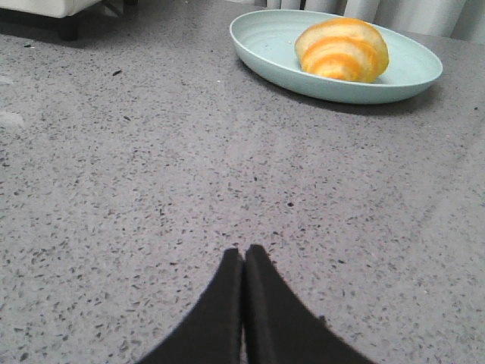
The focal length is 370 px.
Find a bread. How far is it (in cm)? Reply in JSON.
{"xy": [341, 48], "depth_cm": 30.6}
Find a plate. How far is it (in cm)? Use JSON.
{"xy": [265, 34], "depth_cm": 40.2}
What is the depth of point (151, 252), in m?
0.167
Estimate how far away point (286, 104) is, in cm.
29.9
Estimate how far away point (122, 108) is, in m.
0.261
